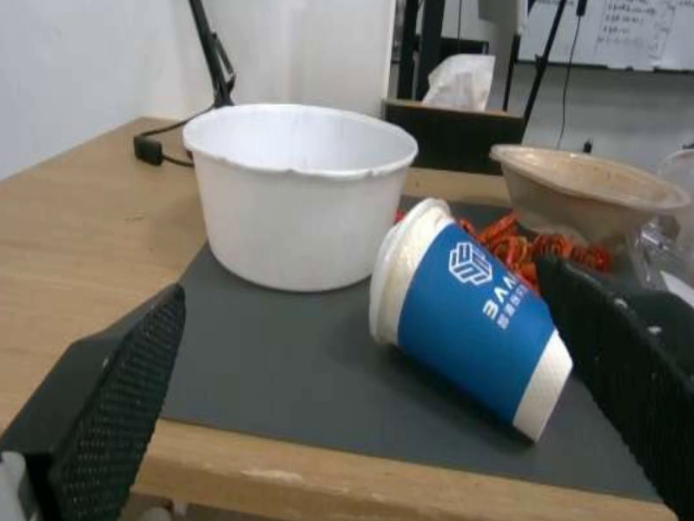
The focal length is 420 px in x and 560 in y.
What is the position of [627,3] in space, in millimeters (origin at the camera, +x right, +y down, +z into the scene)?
(1484, -1026, 2310)

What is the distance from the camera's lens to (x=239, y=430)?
0.255m

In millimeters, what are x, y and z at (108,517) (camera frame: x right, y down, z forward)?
(-45, 36, 77)

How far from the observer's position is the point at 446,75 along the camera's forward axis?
28.95 inches

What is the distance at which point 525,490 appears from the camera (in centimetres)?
24.3

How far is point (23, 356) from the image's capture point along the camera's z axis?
0.288m

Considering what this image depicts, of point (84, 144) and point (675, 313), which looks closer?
point (675, 313)

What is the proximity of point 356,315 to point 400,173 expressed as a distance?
0.100 metres

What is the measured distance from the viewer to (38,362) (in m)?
0.285

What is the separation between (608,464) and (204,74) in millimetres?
784

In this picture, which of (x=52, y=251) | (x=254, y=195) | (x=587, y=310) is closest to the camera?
(x=587, y=310)

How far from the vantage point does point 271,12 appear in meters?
0.765

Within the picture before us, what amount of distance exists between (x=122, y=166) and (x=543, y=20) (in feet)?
7.912

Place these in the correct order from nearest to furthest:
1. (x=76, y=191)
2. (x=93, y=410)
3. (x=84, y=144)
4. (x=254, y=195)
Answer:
1. (x=93, y=410)
2. (x=254, y=195)
3. (x=76, y=191)
4. (x=84, y=144)

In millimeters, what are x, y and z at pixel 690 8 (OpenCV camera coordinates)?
(1801, -996, 2309)

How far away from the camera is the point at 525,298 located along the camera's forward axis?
0.868 ft

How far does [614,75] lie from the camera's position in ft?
8.434

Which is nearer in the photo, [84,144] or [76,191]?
[76,191]

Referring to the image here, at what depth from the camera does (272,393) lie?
0.281 meters

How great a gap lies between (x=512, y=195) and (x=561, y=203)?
6.7 centimetres

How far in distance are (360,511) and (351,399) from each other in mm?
61

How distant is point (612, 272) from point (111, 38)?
0.873m

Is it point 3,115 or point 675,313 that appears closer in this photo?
point 675,313
